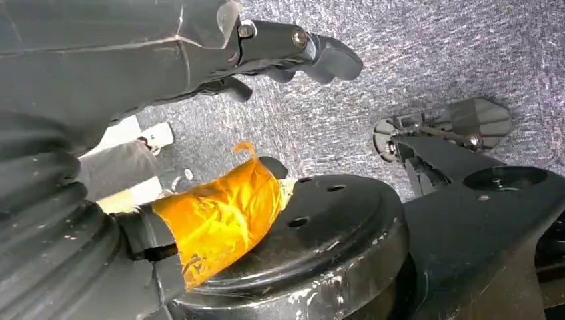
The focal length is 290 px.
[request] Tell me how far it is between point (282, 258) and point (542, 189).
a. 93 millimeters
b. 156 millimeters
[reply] b.
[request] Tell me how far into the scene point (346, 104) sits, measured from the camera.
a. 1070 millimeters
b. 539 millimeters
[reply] b.
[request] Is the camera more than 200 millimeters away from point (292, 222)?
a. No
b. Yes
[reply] a.
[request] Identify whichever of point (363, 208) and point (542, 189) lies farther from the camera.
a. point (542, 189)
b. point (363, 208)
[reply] a.
